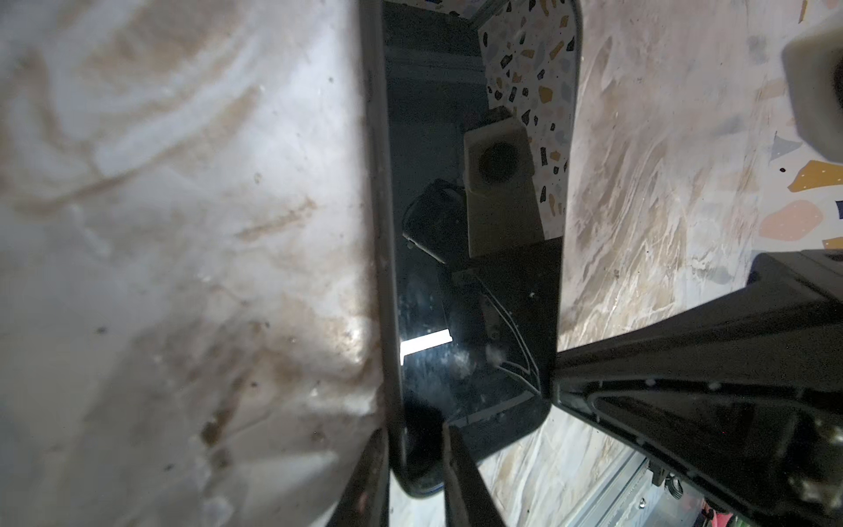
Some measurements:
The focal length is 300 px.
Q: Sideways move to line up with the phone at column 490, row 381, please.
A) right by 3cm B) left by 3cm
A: A
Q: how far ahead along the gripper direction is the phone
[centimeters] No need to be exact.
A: 2cm
